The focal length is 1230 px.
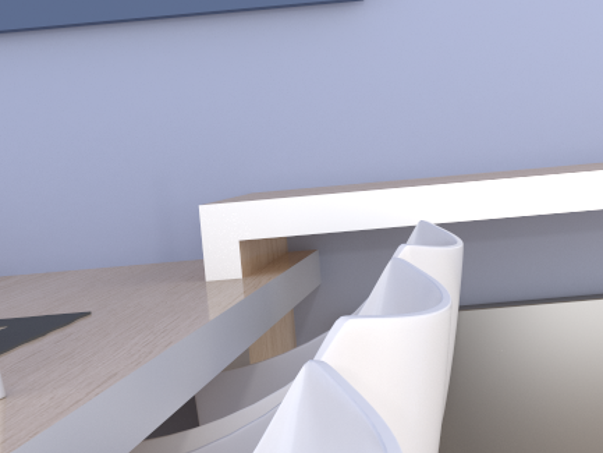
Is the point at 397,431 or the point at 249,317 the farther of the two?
the point at 249,317

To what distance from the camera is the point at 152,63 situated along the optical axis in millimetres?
2476

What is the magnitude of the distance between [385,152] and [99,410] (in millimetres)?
1410

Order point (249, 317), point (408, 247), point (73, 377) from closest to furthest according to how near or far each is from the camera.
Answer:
1. point (73, 377)
2. point (408, 247)
3. point (249, 317)

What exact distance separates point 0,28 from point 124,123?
290mm

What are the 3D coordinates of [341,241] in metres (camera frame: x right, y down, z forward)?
(0.08, 0.03, 2.45)

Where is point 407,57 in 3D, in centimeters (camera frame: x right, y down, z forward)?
(21, -33, 240)

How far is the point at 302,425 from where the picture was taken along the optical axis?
2.26ft

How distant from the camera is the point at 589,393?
7.60 ft

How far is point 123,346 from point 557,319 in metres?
1.16

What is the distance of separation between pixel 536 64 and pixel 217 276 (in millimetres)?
791

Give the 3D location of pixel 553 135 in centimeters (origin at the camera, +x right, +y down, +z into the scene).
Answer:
(49, -18, 237)

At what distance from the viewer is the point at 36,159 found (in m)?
2.52

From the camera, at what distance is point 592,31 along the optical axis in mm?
2345

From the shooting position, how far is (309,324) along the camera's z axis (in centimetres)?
247

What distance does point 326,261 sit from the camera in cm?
245

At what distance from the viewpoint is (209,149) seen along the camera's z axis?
8.11 ft

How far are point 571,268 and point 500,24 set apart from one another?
19.6 inches

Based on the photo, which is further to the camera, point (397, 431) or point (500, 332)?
point (500, 332)

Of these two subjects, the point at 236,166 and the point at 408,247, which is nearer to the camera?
the point at 408,247

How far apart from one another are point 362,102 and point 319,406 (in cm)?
179

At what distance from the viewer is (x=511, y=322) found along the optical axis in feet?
7.64

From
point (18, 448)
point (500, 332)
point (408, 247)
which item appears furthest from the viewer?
point (500, 332)
